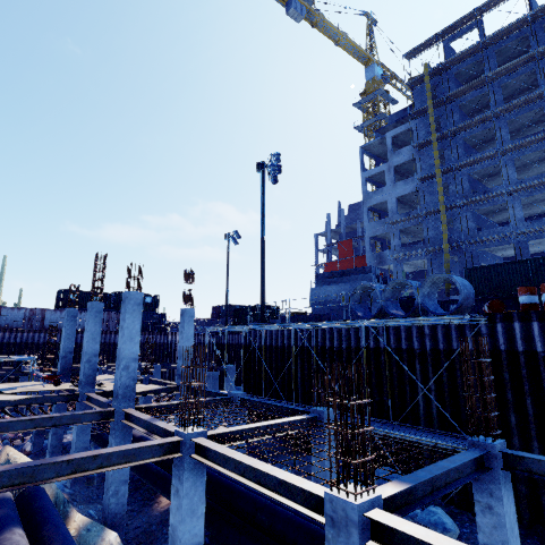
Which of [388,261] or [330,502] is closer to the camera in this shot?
[330,502]

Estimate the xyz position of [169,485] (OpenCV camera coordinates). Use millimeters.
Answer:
(-3774, 7705, 13462)

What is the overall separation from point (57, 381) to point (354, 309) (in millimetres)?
15007

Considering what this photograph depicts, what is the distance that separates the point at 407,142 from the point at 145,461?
48562 millimetres

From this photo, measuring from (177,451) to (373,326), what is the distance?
10125 millimetres

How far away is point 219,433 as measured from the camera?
31.9ft

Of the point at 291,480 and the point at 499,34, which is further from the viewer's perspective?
the point at 499,34

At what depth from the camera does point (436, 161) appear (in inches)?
1473

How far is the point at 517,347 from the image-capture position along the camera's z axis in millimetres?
12228

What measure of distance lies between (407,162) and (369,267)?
28.0 metres

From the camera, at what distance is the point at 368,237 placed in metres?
45.6

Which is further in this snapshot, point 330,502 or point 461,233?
point 461,233

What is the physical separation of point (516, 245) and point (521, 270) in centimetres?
629

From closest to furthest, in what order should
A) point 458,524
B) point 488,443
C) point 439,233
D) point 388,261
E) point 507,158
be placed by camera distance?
point 488,443, point 458,524, point 507,158, point 439,233, point 388,261

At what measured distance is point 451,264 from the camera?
138ft

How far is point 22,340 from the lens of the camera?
35204 mm

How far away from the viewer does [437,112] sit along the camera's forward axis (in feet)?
133

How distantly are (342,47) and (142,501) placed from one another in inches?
2636

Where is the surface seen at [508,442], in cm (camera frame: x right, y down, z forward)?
(752, 541, 1227)

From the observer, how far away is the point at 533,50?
3402 cm

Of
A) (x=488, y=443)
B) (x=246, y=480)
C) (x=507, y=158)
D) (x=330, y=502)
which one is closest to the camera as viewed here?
(x=330, y=502)

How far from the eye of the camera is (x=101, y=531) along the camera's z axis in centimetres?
1161

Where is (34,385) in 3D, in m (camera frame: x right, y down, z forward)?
(-12.04, 5.69, 18.14)
